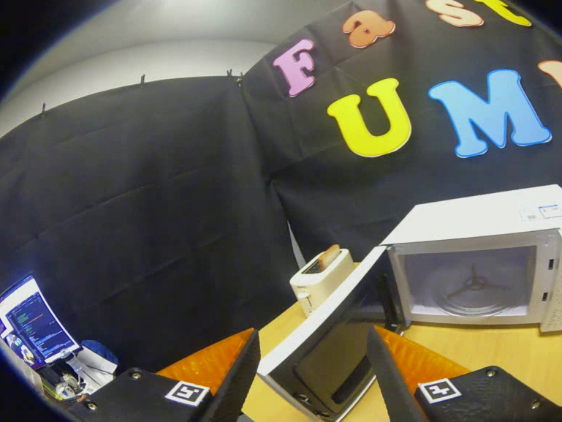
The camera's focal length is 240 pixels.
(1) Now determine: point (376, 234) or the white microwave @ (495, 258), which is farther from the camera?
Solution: Point (376, 234).
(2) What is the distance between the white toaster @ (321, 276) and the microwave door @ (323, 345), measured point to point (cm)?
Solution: Approximately 36 cm.
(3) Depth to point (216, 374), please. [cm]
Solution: Approximately 8 cm.
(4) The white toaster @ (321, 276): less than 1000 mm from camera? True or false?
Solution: True.
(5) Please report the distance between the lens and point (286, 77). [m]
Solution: Approximately 1.04 m.
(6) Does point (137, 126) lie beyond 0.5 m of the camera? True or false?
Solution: True.
